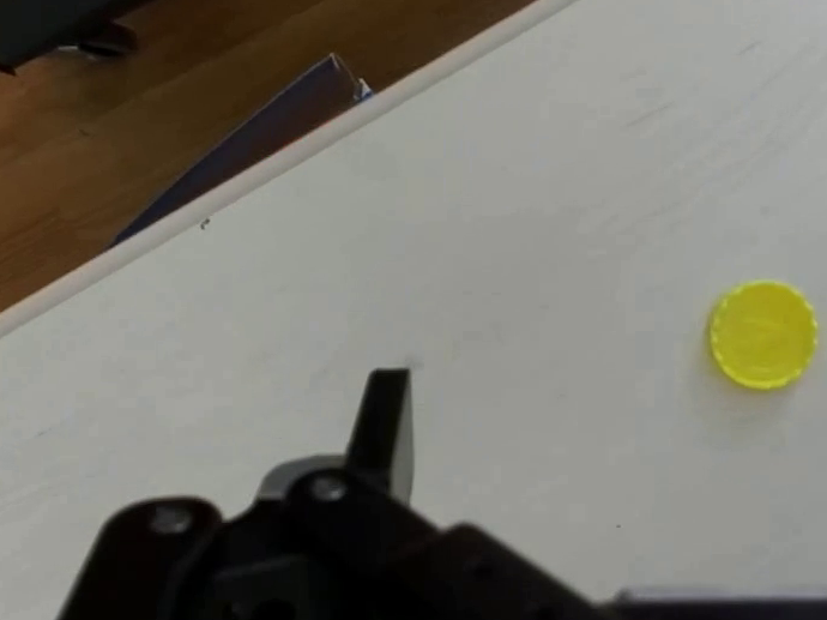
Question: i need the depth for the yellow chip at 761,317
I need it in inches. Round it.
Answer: About 10 in.

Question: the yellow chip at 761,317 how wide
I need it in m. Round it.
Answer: About 0.03 m.

